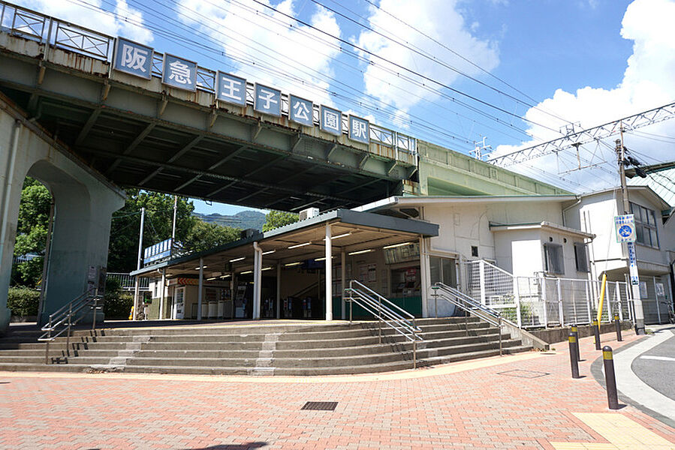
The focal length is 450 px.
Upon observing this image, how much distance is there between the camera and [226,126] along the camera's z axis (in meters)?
17.9

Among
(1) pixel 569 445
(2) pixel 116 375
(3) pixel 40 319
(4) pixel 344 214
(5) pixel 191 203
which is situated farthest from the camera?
(5) pixel 191 203

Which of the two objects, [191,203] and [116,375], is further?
[191,203]

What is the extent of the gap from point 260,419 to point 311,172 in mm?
17447

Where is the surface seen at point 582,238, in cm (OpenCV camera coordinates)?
(1213, 69, 2233)

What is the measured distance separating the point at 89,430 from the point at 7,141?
11350 mm

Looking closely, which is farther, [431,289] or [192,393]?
[431,289]

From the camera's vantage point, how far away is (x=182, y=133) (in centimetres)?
1752

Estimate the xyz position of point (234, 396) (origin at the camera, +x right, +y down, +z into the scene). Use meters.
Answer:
(-1.76, 2.93, 7.70)

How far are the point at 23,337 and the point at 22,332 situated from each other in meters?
0.45

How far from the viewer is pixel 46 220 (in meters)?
37.0

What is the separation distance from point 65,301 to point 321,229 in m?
11.2

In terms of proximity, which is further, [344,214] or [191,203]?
[191,203]

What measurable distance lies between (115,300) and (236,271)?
41.4 ft

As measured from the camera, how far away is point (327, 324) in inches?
452

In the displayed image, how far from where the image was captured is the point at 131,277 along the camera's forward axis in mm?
41031

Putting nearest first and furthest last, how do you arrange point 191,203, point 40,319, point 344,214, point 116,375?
point 116,375, point 344,214, point 40,319, point 191,203

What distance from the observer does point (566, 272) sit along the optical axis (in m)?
20.9

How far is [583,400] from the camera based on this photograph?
6777 mm

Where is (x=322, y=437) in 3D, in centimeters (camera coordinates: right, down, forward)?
(-17, 243, 515)

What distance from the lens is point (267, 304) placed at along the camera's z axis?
86.3 feet

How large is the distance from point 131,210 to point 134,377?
40.6 metres

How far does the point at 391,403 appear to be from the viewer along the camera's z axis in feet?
22.9
